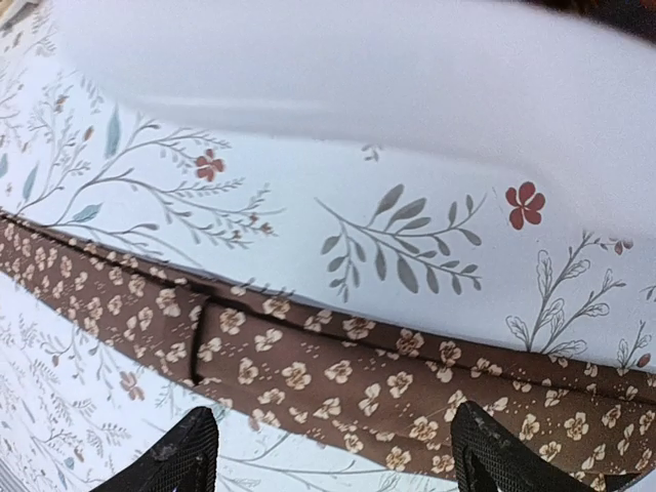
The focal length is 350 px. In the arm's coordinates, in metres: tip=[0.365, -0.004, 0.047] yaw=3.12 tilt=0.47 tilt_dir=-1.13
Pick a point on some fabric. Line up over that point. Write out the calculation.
Fabric: pixel (374, 390)
Spot straight below the gripper: (352, 380)
Error right in the picture ≈ 0.008 m
Error up in the picture ≈ -0.004 m
Picture right, in the arm's axes = (cos(yaw), sin(yaw)) = (cos(3.12), sin(3.12)) = (-1.000, 0.022)
Picture up, in the arm's axes = (-sin(yaw), cos(yaw)) = (-0.022, -1.000)
Move = error right × picture right + error up × picture up = 0.008 × (-1.000, 0.022) + (-0.004) × (-0.022, -1.000) = (-0.008, 0.004) m
Target = tip + move = (0.365, -0.004) + (-0.008, 0.004) = (0.357, 0.000) m
Length of the move = √((-0.008)² + 0.004²) = 0.009 m
Lined up already (within 0.02 m)? 0.009 < 0.02, so yes
